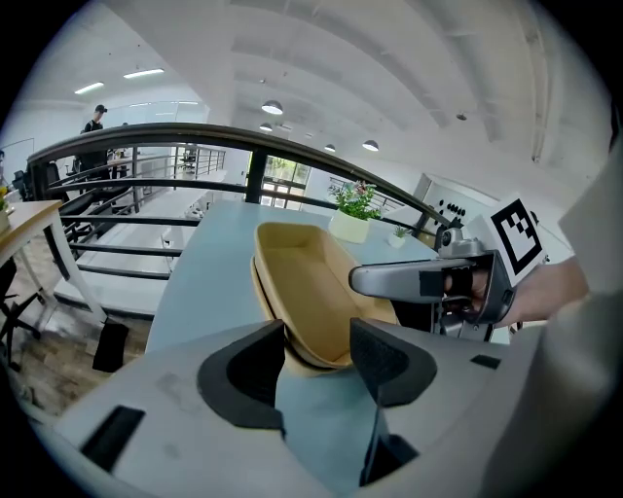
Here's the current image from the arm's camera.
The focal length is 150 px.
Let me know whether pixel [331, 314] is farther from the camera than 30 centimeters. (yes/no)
No
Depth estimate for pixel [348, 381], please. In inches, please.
About 4.8 inches
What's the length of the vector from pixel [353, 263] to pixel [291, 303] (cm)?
About 7.6 centimeters
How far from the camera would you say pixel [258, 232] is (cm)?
About 14.3 centimeters
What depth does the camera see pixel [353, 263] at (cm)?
About 15.3 centimeters
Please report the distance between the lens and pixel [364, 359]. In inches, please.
About 2.8 inches
